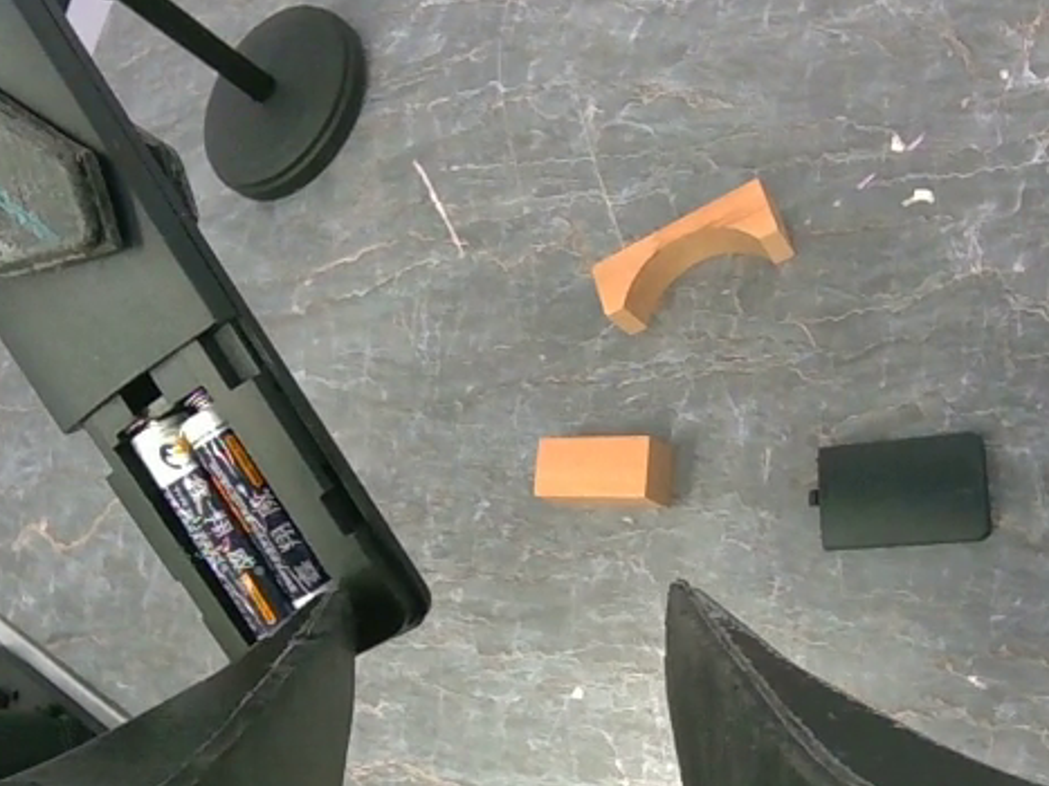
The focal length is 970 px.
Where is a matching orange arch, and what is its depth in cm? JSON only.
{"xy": [690, 250], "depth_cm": 39.5}
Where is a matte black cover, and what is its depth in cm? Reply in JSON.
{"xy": [906, 490], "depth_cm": 34.1}
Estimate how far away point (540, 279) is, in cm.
44.7
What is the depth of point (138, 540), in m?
0.56
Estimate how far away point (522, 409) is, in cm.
43.7
